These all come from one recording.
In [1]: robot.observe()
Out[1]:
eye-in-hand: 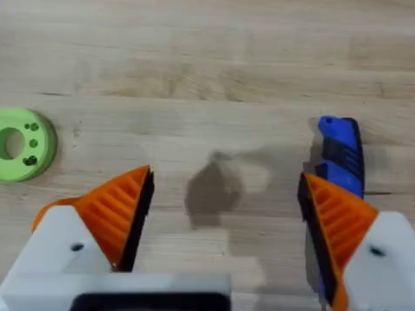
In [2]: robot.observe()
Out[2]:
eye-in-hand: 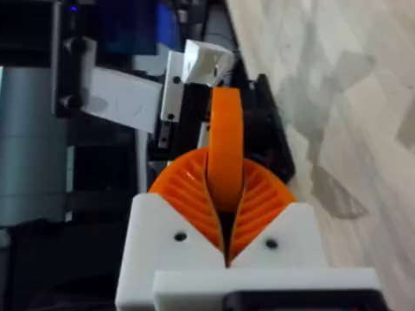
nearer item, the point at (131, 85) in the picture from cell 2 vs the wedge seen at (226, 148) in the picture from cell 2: The wedge seen at (226, 148) in the picture from cell 2.
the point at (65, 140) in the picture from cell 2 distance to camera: 208.2 centimetres.
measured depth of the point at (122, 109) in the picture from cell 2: 36.6 centimetres.
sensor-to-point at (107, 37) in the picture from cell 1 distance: 40.4 centimetres.
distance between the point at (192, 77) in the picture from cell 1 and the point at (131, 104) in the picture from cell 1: 8.1 centimetres.
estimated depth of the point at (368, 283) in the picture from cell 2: 9.7 centimetres.
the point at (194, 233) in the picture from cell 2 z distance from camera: 14.1 centimetres.
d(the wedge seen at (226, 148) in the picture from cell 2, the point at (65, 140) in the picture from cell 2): 211.5 centimetres.
